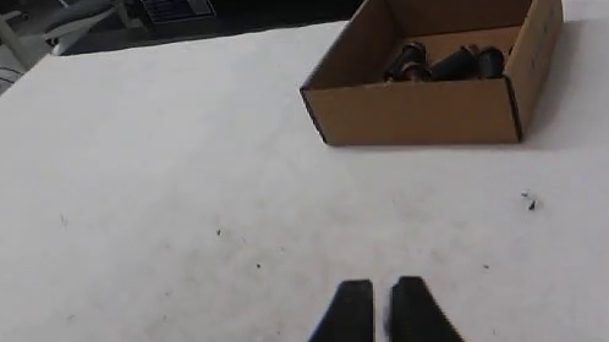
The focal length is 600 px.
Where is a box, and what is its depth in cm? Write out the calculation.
Pixel: (416, 117)
Edges: (319, 62), (554, 51)
Span in pixels = sqrt((554 - 319)^2 + (62 - 51)^2) = 235 px
Actual span: about 17.2 cm
Depth = focal length * actual span / span in pixels = 600 * 17.2 / 235 = 43.9 cm
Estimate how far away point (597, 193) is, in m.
0.33
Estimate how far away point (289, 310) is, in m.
0.34
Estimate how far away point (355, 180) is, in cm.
41.2
